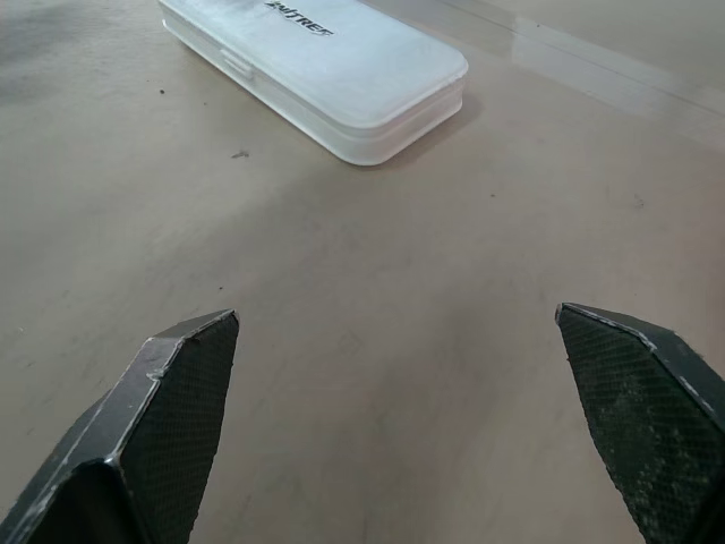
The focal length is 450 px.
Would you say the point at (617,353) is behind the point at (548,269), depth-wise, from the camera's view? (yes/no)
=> No
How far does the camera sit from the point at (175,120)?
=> 21.7 cm
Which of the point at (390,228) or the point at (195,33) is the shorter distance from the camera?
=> The point at (390,228)
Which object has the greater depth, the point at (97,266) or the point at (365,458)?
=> The point at (97,266)
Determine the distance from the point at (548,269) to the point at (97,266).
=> 16.3 cm
